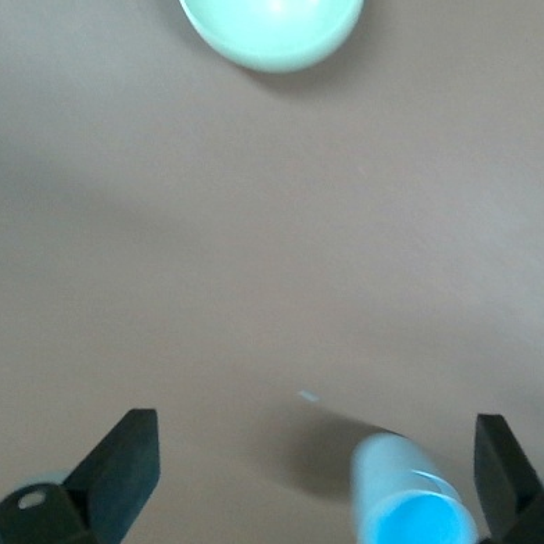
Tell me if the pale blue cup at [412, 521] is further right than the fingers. yes
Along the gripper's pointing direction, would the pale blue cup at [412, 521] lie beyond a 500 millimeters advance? no
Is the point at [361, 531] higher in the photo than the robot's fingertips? no
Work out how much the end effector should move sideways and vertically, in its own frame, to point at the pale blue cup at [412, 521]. right 56 millimeters, down 167 millimeters
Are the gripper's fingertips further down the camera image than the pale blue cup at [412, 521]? no
